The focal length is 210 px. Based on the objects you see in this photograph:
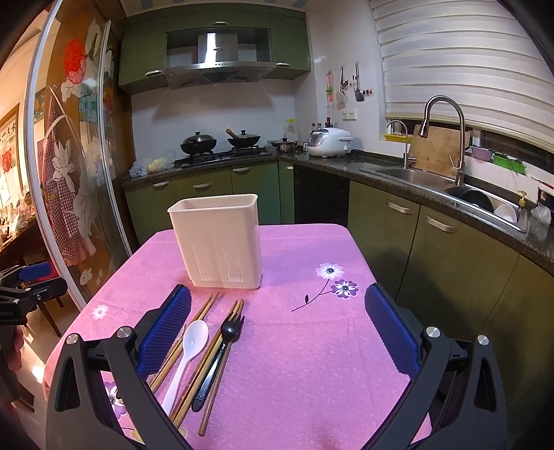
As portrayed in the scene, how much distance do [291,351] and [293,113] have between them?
7.848ft

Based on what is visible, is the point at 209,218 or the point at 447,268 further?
the point at 447,268

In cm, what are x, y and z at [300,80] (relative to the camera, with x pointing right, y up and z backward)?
(25.9, 156.4, -186.1)

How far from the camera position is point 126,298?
1.111 feet

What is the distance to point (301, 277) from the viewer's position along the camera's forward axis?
1.301ft

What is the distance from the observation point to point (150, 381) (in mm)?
189

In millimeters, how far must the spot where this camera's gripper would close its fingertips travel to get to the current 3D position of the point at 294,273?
285

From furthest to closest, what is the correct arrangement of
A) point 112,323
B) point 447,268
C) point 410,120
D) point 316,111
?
1. point 316,111
2. point 410,120
3. point 447,268
4. point 112,323

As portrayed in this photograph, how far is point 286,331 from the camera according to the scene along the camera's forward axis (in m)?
0.281

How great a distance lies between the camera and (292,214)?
169.1 cm

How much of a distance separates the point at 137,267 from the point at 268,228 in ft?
1.214

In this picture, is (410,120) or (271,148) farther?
(271,148)

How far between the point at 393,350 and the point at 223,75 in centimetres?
208.2

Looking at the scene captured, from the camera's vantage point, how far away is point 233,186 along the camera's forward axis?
1657 mm

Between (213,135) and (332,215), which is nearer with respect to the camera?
(332,215)

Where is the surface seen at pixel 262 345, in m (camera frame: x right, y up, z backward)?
(-0.018, -0.161, -0.260)

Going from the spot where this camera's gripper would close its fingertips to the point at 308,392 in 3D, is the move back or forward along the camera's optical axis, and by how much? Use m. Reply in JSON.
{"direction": "forward", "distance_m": 0.062}

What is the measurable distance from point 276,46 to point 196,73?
0.772 metres

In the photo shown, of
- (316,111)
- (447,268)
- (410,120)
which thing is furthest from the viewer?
(316,111)

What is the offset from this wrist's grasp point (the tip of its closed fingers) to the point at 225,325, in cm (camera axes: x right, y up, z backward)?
(-7.2, -10.2, -14.6)

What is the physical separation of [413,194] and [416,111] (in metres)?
0.861

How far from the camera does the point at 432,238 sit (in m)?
0.585

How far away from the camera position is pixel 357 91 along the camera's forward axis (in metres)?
1.354

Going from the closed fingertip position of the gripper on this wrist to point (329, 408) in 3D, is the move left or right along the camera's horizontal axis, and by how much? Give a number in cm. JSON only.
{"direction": "right", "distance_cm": 5.9}

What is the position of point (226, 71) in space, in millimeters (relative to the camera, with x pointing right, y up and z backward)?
(-419, 1334, -1416)

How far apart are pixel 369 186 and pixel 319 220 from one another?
51.3 cm

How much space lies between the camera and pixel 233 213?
0.303m
